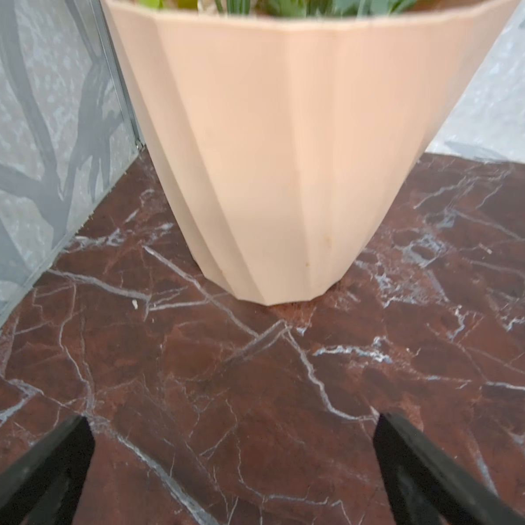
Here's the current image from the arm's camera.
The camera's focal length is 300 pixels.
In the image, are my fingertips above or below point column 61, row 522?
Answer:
above
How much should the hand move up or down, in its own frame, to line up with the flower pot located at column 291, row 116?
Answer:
up by 3.3 inches
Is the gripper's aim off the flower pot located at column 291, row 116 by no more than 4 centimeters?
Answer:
nope
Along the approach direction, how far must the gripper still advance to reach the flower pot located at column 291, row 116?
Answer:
around 2.4 inches
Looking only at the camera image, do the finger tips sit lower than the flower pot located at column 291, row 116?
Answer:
yep
